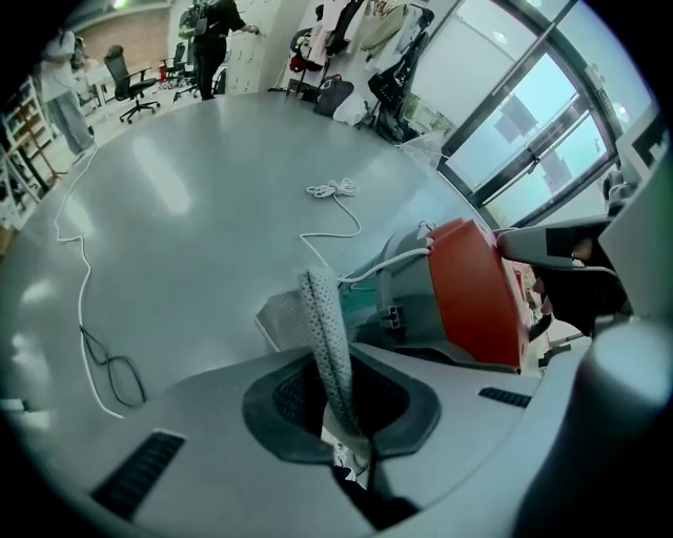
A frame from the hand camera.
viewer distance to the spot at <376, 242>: 66.9cm
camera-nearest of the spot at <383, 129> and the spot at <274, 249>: The spot at <274, 249>
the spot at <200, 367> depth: 27.7cm
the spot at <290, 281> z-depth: 46.0cm
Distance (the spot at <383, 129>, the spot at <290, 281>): 196.5cm
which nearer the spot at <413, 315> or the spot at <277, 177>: The spot at <413, 315>
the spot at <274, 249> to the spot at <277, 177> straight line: 36.9cm
